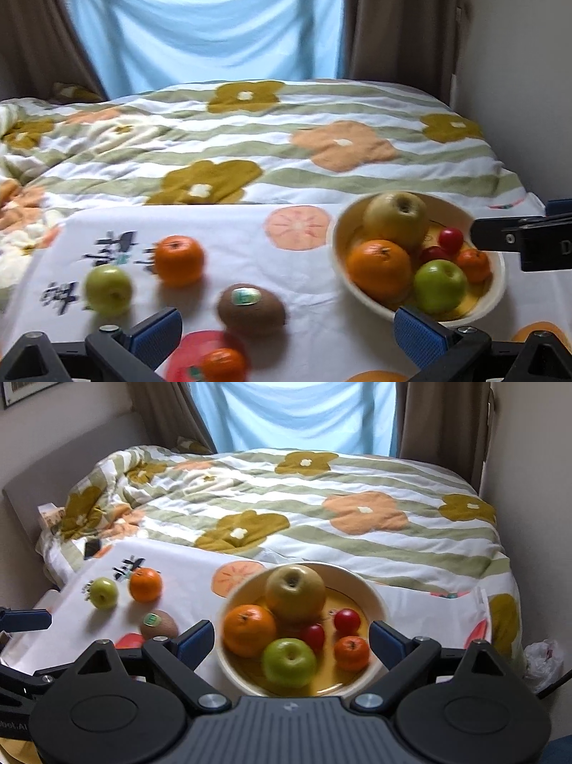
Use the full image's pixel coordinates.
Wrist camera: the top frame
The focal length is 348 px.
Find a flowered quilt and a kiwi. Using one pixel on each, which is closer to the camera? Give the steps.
Flowered quilt: at (246, 146), depth ≈ 91.4 cm
Kiwi: at (251, 310), depth ≈ 29.1 cm
Compare the depths: 29.1 < 91.4
Closer: kiwi
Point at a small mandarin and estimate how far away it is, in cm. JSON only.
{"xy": [224, 368], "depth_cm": 25.7}
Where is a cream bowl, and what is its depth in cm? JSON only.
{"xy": [495, 288], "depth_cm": 30.5}
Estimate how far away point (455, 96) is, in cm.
133.5
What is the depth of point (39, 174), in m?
0.886
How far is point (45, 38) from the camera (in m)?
1.172
